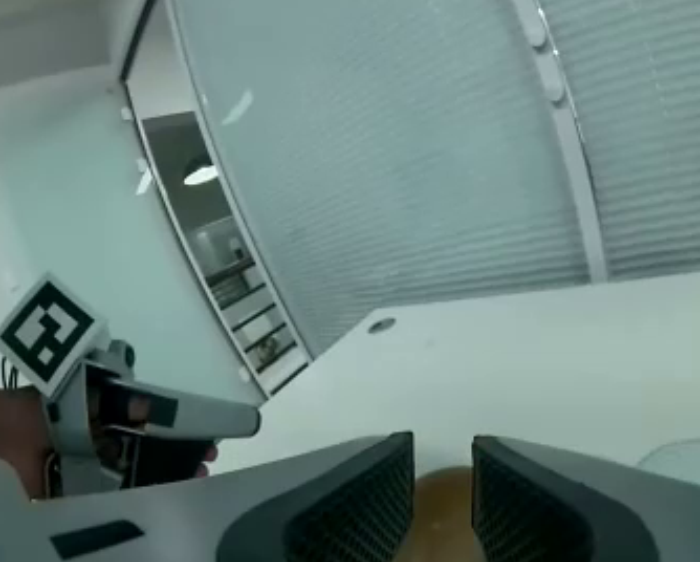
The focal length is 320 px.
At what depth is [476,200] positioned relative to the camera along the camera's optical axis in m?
0.59

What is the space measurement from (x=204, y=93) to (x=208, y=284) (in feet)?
4.14

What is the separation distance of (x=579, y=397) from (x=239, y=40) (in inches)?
45.38

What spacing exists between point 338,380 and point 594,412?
396mm

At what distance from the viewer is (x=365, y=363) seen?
0.54 metres

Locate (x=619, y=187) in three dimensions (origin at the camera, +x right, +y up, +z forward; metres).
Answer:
(0.441, 0.162, 0.388)

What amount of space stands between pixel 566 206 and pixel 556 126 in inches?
5.90

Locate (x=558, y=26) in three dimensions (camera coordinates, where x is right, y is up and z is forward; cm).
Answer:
(31.0, 42.6, 35.0)

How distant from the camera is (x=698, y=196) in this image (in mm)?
295

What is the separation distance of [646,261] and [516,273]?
26.1cm

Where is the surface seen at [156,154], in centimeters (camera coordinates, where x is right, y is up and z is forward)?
(-129.4, 79.6, 193.6)

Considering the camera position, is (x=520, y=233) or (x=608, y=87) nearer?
(x=608, y=87)

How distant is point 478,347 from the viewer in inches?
16.85

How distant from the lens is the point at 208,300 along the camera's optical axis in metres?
1.86

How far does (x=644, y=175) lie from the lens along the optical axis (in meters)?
0.35

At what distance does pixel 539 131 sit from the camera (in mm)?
451

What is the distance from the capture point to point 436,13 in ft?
1.55

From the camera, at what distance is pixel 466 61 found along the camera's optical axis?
0.48 meters

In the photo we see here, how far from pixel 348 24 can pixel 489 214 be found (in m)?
0.53

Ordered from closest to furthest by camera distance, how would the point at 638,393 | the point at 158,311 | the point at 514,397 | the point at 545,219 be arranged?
the point at 638,393
the point at 514,397
the point at 545,219
the point at 158,311

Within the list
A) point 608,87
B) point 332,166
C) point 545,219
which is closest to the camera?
point 608,87

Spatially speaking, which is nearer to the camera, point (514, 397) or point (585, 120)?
point (514, 397)

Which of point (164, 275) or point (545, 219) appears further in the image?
point (164, 275)
